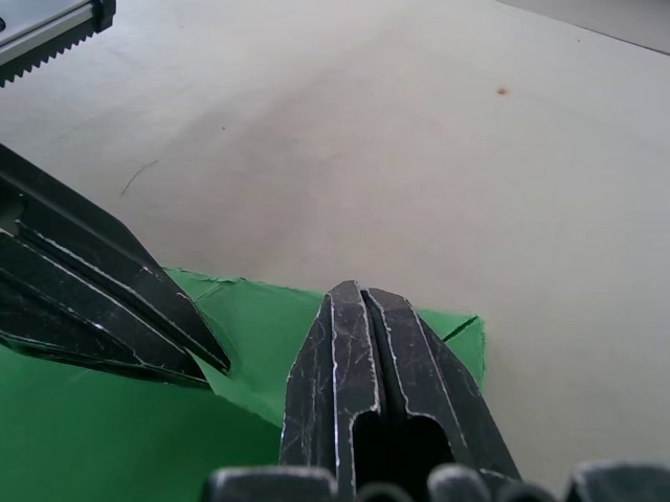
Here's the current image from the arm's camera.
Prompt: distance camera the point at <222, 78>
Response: about 20.2 centimeters

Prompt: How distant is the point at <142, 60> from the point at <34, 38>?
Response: about 12.4 centimeters

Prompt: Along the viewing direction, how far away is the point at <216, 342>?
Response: about 9.6 centimeters

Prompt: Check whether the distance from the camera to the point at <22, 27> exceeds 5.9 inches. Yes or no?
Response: no

